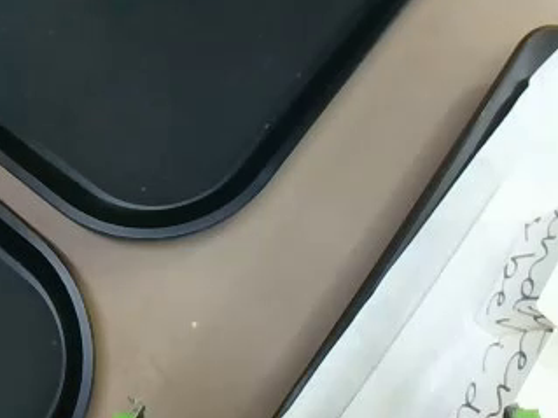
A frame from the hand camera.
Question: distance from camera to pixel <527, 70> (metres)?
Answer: 0.270 metres, roughly.

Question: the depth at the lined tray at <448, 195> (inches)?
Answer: It's roughly 9.7 inches from the lens.

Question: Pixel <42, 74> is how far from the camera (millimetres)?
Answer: I'd say 265 millimetres.

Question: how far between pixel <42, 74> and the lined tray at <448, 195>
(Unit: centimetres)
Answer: roughly 18.2 centimetres

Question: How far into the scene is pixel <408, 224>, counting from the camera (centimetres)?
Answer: I'd estimate 24.3 centimetres.

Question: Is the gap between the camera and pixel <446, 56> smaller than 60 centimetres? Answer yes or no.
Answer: Yes.

